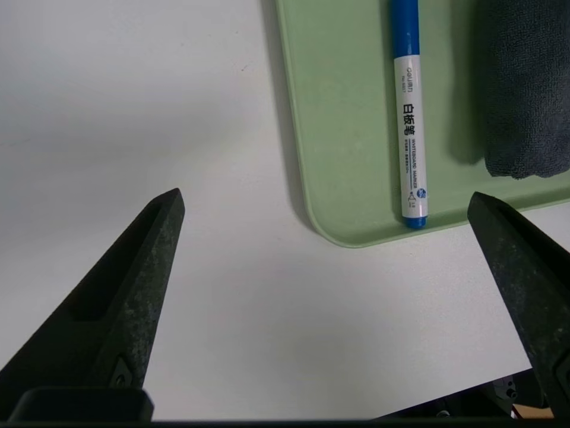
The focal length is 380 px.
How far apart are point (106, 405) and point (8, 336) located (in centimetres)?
21.4

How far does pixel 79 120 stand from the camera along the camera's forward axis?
211 millimetres

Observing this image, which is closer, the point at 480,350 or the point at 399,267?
the point at 399,267

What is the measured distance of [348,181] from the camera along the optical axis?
245 millimetres

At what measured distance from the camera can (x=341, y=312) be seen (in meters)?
0.263

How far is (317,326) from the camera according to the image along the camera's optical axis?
0.261 metres

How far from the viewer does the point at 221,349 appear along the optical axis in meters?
0.250

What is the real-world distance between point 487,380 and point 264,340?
190mm

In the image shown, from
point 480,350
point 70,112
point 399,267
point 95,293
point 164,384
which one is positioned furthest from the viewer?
point 480,350

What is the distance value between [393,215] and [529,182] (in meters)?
0.110

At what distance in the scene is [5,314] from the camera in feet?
0.721

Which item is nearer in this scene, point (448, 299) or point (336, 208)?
point (336, 208)

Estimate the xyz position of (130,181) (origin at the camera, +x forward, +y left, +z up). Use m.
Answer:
(0.221, 0.088, 0.018)

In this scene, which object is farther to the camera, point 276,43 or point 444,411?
point 444,411

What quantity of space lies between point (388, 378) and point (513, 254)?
217 millimetres

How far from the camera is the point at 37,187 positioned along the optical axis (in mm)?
212

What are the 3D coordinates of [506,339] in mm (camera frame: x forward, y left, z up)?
(298, -177, -100)

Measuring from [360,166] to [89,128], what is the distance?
16.0 centimetres

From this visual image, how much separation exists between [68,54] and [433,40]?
21.4 cm

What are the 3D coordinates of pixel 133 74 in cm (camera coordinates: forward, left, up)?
(21.2, 8.3, 7.7)

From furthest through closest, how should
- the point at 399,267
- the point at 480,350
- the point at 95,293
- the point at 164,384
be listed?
the point at 480,350 → the point at 399,267 → the point at 164,384 → the point at 95,293

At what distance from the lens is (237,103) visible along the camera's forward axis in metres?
0.226

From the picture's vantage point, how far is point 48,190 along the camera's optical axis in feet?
0.700
